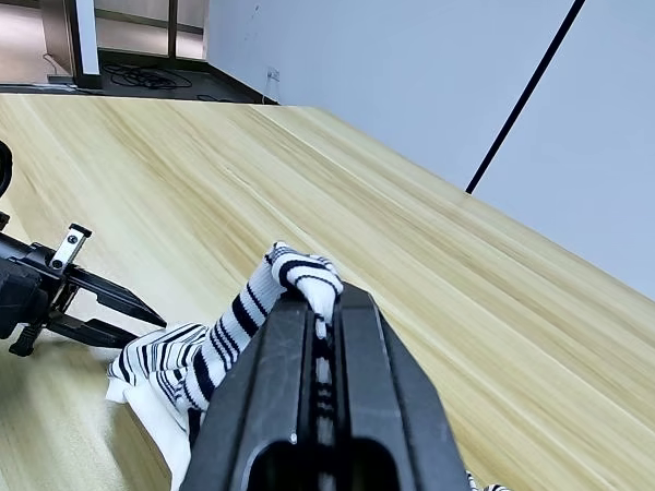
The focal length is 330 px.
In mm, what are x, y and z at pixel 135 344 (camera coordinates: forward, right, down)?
(219, -128, 66)

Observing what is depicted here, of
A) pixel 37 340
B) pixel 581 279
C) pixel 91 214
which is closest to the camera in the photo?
pixel 37 340

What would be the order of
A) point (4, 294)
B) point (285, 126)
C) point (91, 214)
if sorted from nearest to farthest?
1. point (4, 294)
2. point (91, 214)
3. point (285, 126)

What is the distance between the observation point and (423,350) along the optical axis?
1.197ft

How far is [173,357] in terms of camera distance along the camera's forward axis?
0.676 feet

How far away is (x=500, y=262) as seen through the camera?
1.925 ft

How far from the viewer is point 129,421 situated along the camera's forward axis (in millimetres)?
229

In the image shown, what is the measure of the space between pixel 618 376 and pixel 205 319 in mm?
526

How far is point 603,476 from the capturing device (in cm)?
29.4

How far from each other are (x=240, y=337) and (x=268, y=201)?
444 mm

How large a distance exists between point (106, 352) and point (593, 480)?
44.7 centimetres

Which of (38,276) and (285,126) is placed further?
(285,126)

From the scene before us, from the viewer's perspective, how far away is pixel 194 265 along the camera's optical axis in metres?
0.372

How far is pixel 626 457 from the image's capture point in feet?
1.045

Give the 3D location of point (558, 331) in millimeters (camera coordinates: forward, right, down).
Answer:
(467, 333, 124)

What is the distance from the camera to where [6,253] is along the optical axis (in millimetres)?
221

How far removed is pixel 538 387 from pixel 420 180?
548mm

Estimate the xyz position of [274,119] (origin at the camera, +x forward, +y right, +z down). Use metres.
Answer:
(0.859, -0.132, -0.314)

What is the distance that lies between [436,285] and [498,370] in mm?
141

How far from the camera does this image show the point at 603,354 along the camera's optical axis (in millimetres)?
453

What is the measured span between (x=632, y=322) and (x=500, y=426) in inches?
16.89

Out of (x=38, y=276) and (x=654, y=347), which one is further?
(x=654, y=347)
